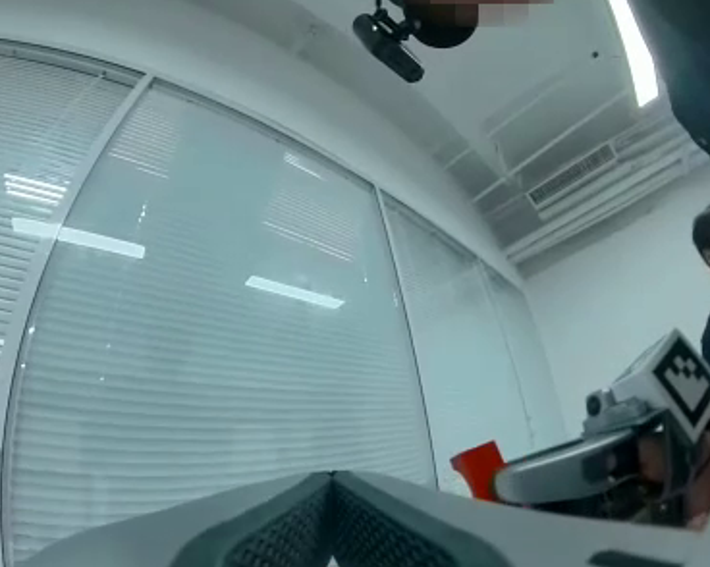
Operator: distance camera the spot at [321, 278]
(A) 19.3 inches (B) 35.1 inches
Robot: B
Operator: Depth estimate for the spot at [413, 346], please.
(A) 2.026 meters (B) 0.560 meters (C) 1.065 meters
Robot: C
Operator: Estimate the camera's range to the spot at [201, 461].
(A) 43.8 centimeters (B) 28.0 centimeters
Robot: A
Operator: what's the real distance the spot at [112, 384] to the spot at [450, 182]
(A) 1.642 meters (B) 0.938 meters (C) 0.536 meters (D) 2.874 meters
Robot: D
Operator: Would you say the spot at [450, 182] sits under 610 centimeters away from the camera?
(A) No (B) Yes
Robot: B
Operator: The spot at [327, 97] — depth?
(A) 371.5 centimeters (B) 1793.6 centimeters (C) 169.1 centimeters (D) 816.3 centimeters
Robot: C
